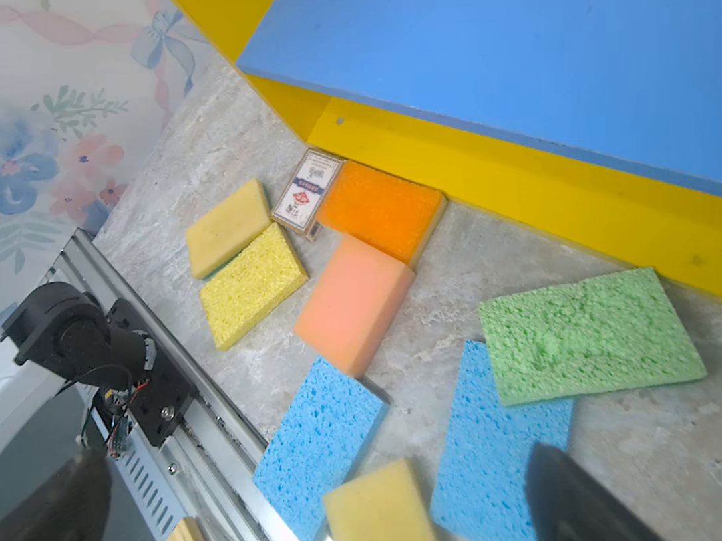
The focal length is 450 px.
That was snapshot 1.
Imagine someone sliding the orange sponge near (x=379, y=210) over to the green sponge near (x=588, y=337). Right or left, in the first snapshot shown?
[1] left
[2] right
2
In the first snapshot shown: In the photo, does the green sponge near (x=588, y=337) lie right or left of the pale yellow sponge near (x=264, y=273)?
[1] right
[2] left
1
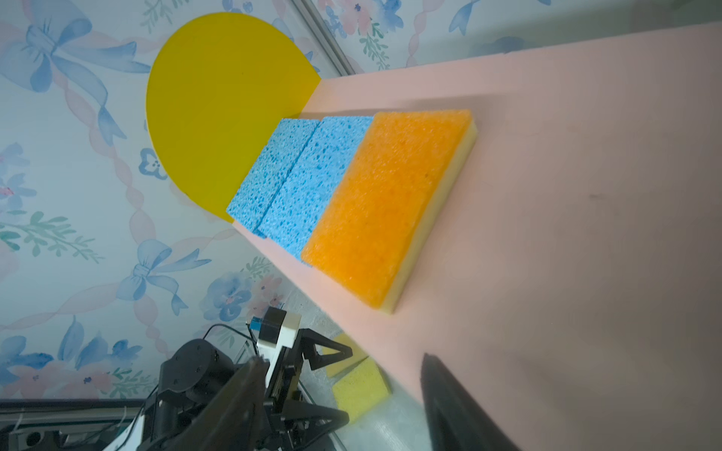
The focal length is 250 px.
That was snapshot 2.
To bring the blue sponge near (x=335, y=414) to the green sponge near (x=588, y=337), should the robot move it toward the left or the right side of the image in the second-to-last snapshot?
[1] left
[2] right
2
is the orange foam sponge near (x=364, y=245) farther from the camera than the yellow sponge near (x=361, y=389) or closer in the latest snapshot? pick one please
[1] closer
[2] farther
1
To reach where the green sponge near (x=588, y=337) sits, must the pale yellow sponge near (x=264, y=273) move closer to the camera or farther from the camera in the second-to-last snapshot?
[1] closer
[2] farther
1
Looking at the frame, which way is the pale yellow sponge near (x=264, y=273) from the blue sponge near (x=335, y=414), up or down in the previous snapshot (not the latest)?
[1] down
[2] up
2
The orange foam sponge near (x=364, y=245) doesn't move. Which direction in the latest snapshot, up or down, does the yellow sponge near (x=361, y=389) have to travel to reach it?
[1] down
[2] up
2
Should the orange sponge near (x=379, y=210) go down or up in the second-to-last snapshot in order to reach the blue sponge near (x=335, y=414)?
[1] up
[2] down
2
